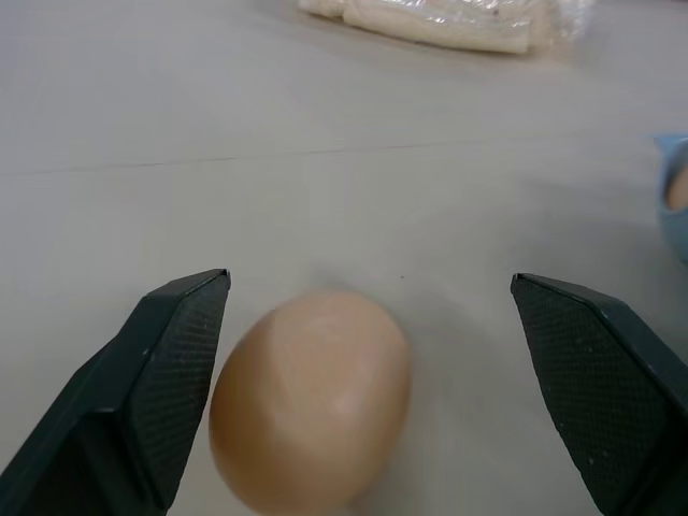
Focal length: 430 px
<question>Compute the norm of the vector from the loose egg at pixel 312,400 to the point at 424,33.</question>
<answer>27.2 cm</answer>
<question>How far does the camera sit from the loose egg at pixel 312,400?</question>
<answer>7.8 cm</answer>
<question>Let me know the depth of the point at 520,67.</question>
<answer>27.9 cm</answer>
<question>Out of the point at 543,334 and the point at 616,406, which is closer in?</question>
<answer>The point at 616,406</answer>
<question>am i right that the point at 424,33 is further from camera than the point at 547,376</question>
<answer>Yes</answer>
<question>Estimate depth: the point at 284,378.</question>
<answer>8.0 cm</answer>
